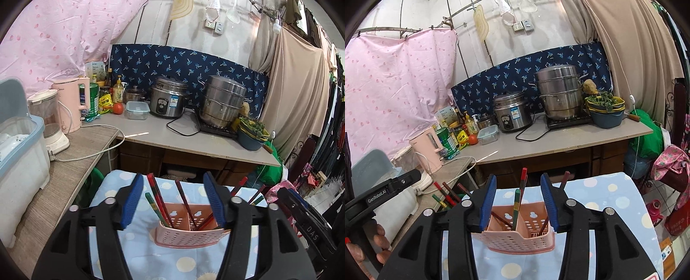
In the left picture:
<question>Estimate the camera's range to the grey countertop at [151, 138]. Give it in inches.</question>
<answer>25.6</answer>
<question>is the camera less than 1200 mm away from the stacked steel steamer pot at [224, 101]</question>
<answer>Yes.</answer>
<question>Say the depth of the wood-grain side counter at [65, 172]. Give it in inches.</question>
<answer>12.2</answer>
